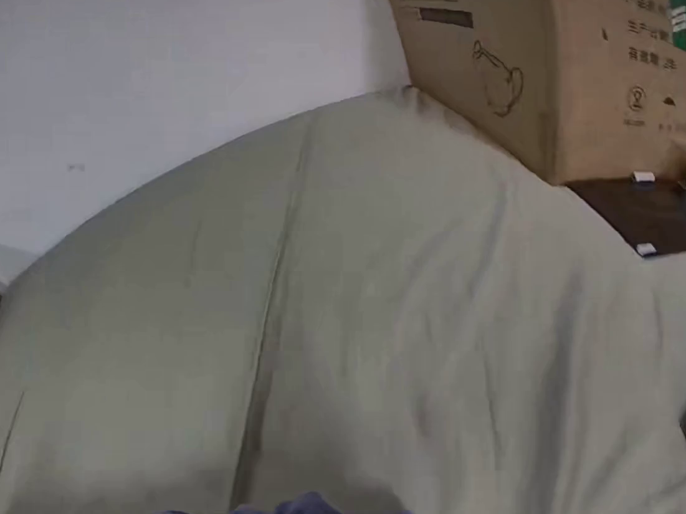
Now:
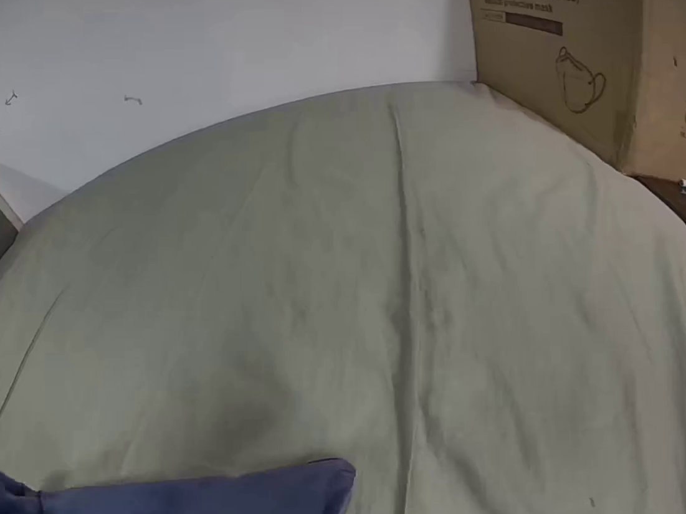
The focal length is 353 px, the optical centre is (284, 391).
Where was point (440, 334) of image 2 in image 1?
[270, 447]
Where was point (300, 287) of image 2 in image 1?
[178, 397]
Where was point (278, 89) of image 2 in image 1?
[209, 130]
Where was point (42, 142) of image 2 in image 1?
[7, 212]
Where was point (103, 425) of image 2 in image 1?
[59, 510]
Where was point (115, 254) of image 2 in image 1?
[65, 345]
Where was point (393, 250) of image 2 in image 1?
[253, 352]
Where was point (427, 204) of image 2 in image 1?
[297, 285]
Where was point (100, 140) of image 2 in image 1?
[58, 204]
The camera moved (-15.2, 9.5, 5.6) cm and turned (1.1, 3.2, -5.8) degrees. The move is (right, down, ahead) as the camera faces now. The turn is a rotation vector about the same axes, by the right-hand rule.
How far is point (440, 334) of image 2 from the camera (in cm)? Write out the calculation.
In image 1: (270, 447)
Lens distortion: too large to triangulate
Estimated depth ≈ 24.8 cm
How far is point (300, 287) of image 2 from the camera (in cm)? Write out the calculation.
In image 1: (178, 397)
Lens distortion: small
With the camera's turn undone = (178, 397) rotated by (-1.1, -3.2, 5.8) degrees = (156, 392)
Shift in x = 156 − 300 = -144 px
Pixels from centre = 156 − 284 = -128 px
Depth = (focal length × move right − pixels from centre × move ahead) ÷ shift = (353 × (-15.2) − (-128) × 5.6) ÷ (-144) = (-5365.6 − (-716.8)) ÷ (-144) = -4648.8 ÷ (-144) = 32.3 cm
